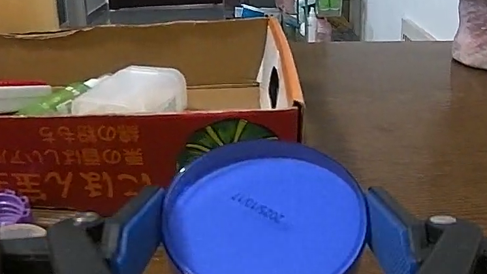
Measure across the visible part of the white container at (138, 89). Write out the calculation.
Physical size ≈ 8.0 cm
Opposite edges: (90, 90), (186, 88)
Size in pixels = √((186 - 90)² + (90 - 88)²) = 96 px
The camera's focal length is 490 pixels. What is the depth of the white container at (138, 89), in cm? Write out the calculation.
Depth = focal length × physical size / size in pixels = 490 × 8.0 / 96 = 40.8 cm
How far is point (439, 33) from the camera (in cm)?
127.0
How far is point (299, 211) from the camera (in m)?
0.14
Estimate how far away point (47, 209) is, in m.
0.28
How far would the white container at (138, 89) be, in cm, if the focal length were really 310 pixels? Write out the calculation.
Depth = focal length × physical size / size in pixels = 310 × 8.0 / 96 = 25.8 cm
